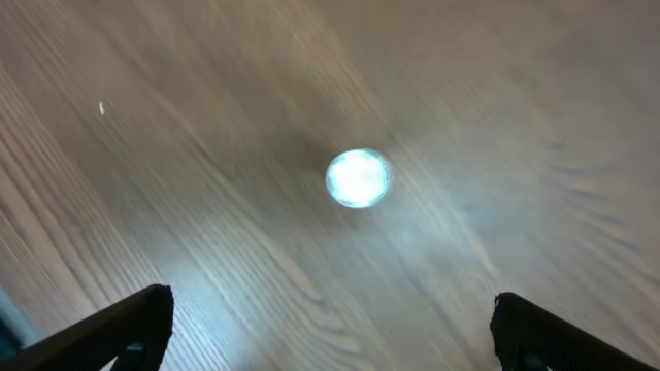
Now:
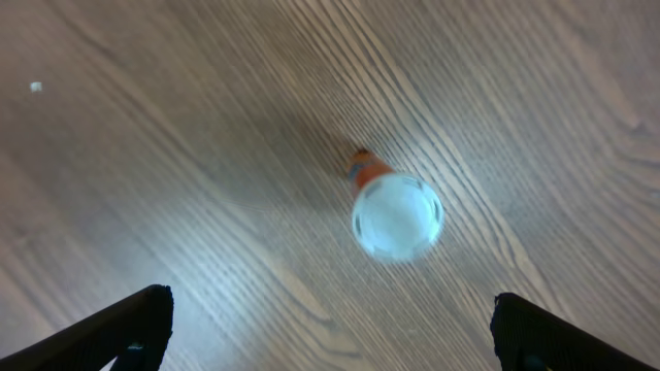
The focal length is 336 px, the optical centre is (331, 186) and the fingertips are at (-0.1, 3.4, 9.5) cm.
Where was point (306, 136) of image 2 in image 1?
[307, 150]
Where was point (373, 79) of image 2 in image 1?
[358, 104]
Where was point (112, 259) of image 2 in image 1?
[146, 245]
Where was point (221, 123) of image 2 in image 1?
[238, 138]
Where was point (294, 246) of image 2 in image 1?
[291, 235]
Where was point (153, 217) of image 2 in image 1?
[180, 211]
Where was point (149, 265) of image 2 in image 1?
[174, 249]
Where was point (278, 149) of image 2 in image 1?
[282, 159]
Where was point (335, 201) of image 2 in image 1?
[325, 200]
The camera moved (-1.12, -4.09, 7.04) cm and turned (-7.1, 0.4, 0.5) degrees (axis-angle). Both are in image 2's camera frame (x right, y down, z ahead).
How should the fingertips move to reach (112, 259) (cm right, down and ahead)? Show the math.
Same point in image 1: (146, 245)
Lens distortion: small
Corrected for the turn = (146, 245) rotated by (7.1, -0.4, -0.5) degrees = (146, 205)
Parallax in y = 205 - 259 = -54 px
Pixels from centre = 205 - 186 = 19 px
Depth = (focal length * move down - pixels from centre * move ahead) / parallax = (336 * (-4.09) - 19 * 7.04) / (-54) = (-1374.24 - 133.76) / (-54) = -1508 / (-54) = 27.9 cm
Right of the camera ~ -18.4 cm
Down from the camera ~ 6.1 cm
Offset = (right, down, depth) - fingertips = (-18.4, 6.1, 27.9) - (-0.1, 3.4, 9.5) = (-18.3, 2.7, 18.4) cm
Between the fingers? no
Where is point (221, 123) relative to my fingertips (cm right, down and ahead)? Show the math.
Same point in image 1: (238, 138)
Lens distortion: small
Corrected for the turn = (238, 138) rotated by (7.1, -0.4, -0.5) degrees = (232, 95)
Parallax in y = 95 - 123 = -28 px
Pixels from centre = 95 - 186 = -91 px
Depth = (focal length * move down - pixels from centre * move ahead) / parallax = (336 * (-4.09) - (-91) * 7.04) / (-28) = (-1374.24 - (-640.64)) / (-28) = -733.6 / (-28) = 26.2 cm
Right of the camera = (x - centre x) * depth / focal length = (221 - 331) * 26.2 / 336 = -8.6 cm
Down from the camera = (y - centre y) * depth / focal length = (123 - 186) * 26.2 / 336 = -4.9 cm
Offset = (right, down, depth) - fingertips = (-8.6, -4.9, 26.2) - (-0.1, 3.4, 9.5) = (-8.5, -8.3, 16.7) cm
Between the fingers? no
